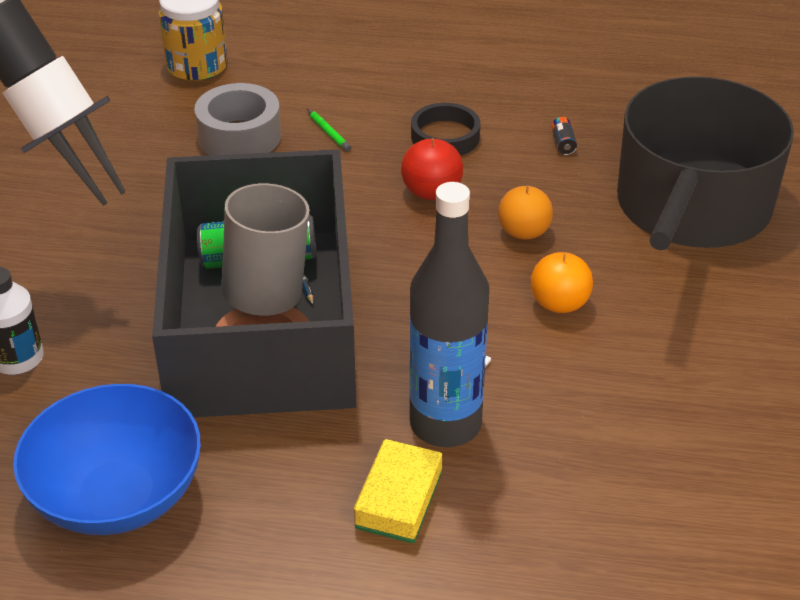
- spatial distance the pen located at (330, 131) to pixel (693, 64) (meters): 0.54
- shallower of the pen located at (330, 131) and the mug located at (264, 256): mug
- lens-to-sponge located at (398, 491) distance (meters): 1.30
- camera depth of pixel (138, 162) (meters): 1.75
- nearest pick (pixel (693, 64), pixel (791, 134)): pixel (791, 134)
